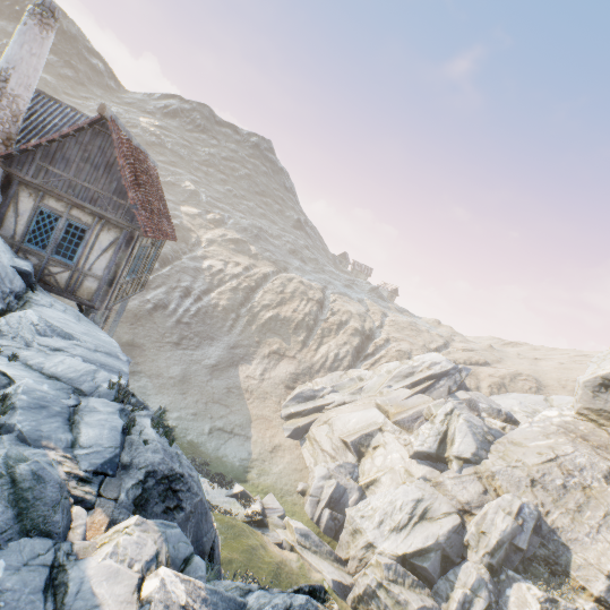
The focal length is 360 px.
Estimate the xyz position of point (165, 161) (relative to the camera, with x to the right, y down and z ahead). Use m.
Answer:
(-29.72, -30.69, 76.48)

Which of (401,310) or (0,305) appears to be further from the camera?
(401,310)

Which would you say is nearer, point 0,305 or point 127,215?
point 0,305

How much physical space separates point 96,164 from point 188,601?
39.5 feet

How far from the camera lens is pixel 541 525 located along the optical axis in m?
19.3

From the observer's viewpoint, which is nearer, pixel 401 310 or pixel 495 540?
pixel 495 540

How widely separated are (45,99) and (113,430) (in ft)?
44.9

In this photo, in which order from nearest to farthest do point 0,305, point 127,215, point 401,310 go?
1. point 0,305
2. point 127,215
3. point 401,310

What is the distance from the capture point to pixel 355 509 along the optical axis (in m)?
21.5

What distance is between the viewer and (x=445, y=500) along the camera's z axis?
21.8 metres

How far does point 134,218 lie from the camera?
11921 mm

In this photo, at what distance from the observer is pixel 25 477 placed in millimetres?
4095

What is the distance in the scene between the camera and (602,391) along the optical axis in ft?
79.6

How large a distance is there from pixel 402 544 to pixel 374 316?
42053 mm

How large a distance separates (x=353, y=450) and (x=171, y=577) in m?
25.2

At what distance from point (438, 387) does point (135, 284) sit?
26011 mm

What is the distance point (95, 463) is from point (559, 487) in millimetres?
24622

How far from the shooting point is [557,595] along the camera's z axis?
54.3 ft

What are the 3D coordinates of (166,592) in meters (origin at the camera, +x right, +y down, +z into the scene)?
(-1.40, 2.91, 3.71)

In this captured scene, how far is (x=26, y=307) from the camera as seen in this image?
30.8 ft

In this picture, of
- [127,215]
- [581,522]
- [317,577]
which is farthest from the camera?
[581,522]

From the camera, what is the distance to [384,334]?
172ft

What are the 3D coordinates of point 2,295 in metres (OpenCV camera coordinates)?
(-7.25, -0.22, 8.62)
